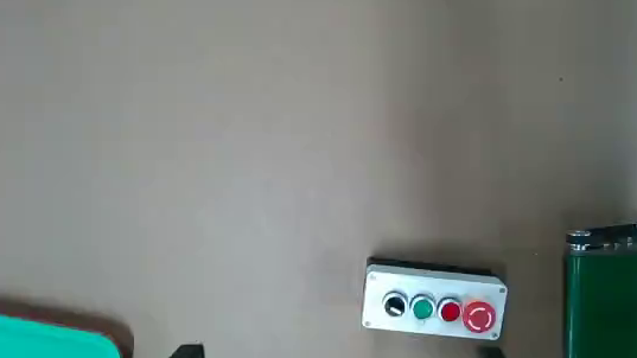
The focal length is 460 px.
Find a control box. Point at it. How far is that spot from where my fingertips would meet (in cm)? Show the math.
Where the fingertips would meet: pixel (344, 353), depth ≈ 15.6 cm
Control box: pixel (434, 298), depth ≈ 55.2 cm
Ahead = object depth - fingertip depth = 55.2 - 15.6 = 39.6 cm
Right of the fingertips ≈ 8.8 cm
Down from the fingertips ≈ 6.2 cm
Total distance = sqrt(ahead^2 + right^2 + down^2) = sqrt(39.6^2 + 8.8^2 + 6.2^2) = 41.0 cm
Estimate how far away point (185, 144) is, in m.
0.59
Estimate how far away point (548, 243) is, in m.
0.62
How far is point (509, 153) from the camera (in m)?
0.60
